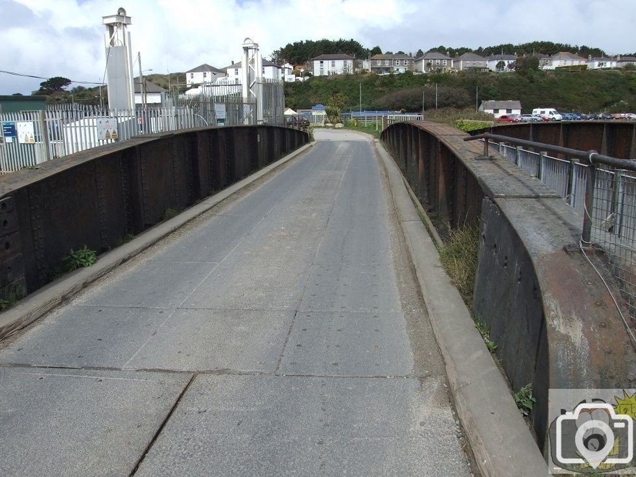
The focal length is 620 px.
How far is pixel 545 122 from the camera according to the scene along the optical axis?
17.5 metres

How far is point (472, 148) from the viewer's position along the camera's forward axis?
26.5 ft

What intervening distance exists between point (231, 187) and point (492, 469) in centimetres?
1264

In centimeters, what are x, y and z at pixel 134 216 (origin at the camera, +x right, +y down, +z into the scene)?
(-287, -34, 964)

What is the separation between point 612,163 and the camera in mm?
3516

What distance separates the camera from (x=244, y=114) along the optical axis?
23.4 metres

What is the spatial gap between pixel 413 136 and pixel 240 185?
4.55 m

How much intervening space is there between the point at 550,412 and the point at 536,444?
250mm

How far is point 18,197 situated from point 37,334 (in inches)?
62.8

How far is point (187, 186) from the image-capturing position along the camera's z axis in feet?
41.0

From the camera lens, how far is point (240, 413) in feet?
13.5

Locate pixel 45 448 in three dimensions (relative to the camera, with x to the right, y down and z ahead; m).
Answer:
(-1.65, 1.27, 3.72)

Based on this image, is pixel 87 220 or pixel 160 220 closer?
pixel 87 220

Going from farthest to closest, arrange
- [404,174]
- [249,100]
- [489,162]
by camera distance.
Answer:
[249,100], [404,174], [489,162]

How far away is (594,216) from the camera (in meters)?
4.38

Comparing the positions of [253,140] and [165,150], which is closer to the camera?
[165,150]

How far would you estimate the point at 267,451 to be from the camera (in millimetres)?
3685

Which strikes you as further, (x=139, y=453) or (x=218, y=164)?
(x=218, y=164)

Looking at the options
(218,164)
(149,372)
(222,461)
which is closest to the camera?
(222,461)

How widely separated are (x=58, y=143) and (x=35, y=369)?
15688mm

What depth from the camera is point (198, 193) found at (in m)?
13.2

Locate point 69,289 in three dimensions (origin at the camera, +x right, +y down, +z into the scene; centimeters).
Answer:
(-269, 55, 666)

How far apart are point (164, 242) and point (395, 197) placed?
19.1ft
